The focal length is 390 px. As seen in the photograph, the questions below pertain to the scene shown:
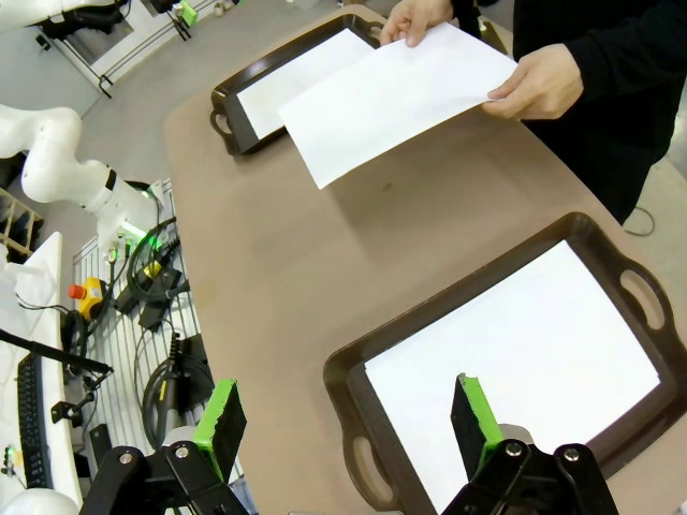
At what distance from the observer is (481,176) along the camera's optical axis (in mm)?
526

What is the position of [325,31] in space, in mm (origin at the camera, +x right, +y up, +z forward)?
(-47, 562, 801)

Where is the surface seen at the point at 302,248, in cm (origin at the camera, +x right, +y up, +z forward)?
(-6.4, 3.0, 57.5)

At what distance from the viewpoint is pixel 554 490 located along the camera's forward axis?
78 millimetres

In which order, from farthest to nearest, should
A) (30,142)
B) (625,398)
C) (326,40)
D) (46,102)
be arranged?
(46,102) → (326,40) → (30,142) → (625,398)

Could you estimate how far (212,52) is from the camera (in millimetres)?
2955

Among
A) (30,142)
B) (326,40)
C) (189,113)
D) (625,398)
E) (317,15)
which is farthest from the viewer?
(317,15)

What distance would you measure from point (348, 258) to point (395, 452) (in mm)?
267

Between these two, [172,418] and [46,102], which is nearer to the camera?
[172,418]

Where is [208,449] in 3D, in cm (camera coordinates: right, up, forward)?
(-3.8, -5.0, 9.6)

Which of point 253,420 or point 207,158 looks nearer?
point 253,420

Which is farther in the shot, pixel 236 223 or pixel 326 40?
pixel 326 40

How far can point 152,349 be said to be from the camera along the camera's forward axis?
770mm

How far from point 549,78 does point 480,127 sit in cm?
20.5

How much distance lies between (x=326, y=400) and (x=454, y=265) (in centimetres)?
23.7

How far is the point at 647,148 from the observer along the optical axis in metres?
0.51

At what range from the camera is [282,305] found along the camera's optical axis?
54.6 cm

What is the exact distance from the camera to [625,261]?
0.39 meters

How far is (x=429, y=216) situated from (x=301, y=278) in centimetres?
20.2

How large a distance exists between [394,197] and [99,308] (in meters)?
0.78

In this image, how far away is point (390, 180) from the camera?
1.884 feet

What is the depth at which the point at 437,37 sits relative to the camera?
19.46 inches

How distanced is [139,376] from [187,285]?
239mm
